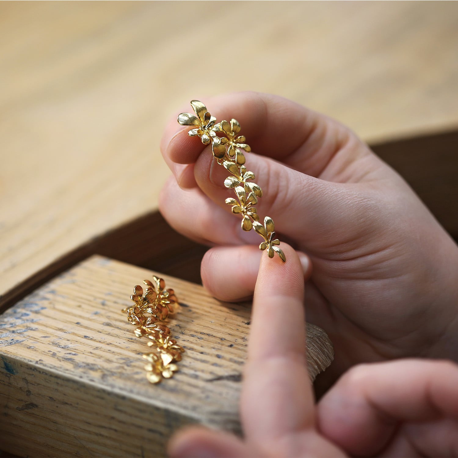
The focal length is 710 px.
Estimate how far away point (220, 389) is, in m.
0.18
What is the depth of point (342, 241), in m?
0.23
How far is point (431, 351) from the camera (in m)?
0.25
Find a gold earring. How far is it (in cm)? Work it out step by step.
Location: (236, 169)
Endpoints: (197, 100), (284, 261)
Size in the image = √((284 − 197)² + (261 − 100)²) = 183 px
Actual size ≈ 5.3 cm
Depth = focal length × actual size ÷ size in the image = 710 × 5.3 ÷ 183 = 20.6 cm
